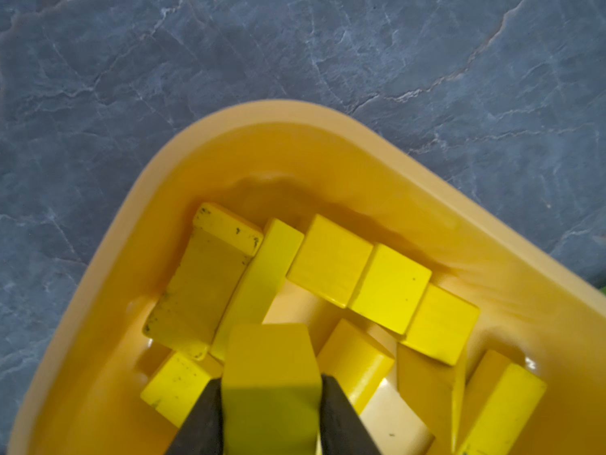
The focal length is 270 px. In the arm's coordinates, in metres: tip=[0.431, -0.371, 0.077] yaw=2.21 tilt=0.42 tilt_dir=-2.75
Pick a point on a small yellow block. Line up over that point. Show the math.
Small yellow block: pixel (261, 282)
Spot straight below the gripper: (266, 394)
Offset right in the picture ~ 0.000 m
Offset up in the picture ~ 0.032 m
Picture right, in the arm's axes = (cos(yaw), sin(yaw)) = (cos(2.21), sin(2.21)) = (-0.597, 0.803)
Picture up, in the arm's axes = (-sin(yaw), cos(yaw)) = (-0.803, -0.597)
Move = offset right * picture right + offset up * picture up = 0.000 * (-0.597, 0.803) + 0.032 * (-0.803, -0.597) = (-0.026, -0.019) m
New position = tip + move = (0.431, -0.371) + (-0.026, -0.019) = (0.405, -0.390) m
Length of the move = sqrt((-0.026)**2 + (-0.019)**2) = 0.032 m
Lined up to begin with (within 0.02 m)? 0.032 >= 0.02, so no
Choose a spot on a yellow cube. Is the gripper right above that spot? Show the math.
Yellow cube: pixel (272, 380)
Spot straight below the gripper: (266, 394)
Offset right in the picture ~ 0.000 m
Offset up in the picture ~ 0.013 m
Picture right, in the arm's axes = (cos(yaw), sin(yaw)) = (cos(2.21), sin(2.21)) = (-0.597, 0.803)
Picture up, in the arm's axes = (-sin(yaw), cos(yaw)) = (-0.803, -0.597)
Move = offset right * picture right + offset up * picture up = 0.000 * (-0.597, 0.803) + 0.013 * (-0.803, -0.597) = (-0.010, -0.008) m
New position = tip + move = (0.431, -0.371) + (-0.010, -0.008) = (0.421, -0.379) m
Length of the move = sqrt((-0.010)**2 + (-0.008)**2) = 0.013 m
Lined up (within 0.02 m)? 0.013 < 0.02, so yes
